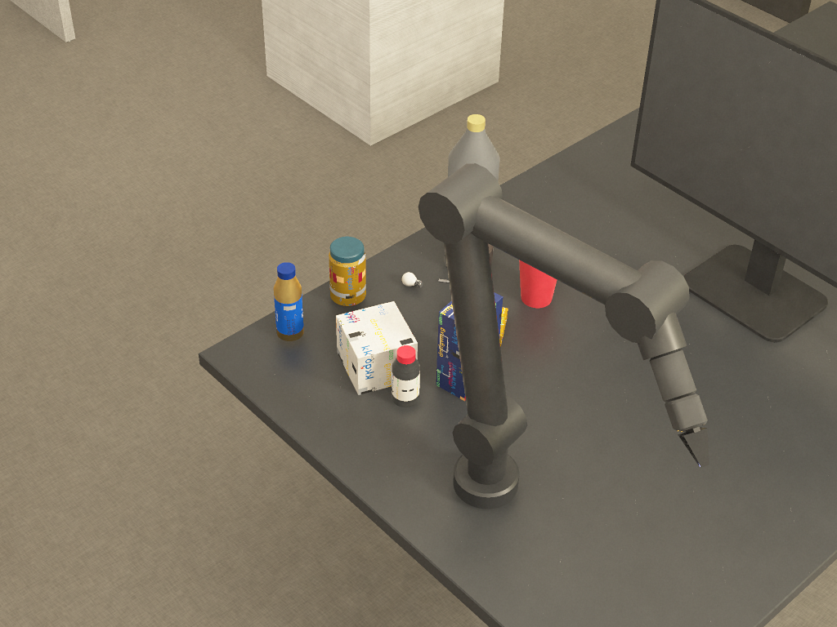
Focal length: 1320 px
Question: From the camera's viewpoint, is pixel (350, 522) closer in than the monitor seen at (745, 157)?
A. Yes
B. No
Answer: B

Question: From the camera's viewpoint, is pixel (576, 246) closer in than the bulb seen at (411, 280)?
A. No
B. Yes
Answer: B

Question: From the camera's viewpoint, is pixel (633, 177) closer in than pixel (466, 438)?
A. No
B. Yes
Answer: A

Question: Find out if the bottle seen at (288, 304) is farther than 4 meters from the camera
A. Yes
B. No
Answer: B

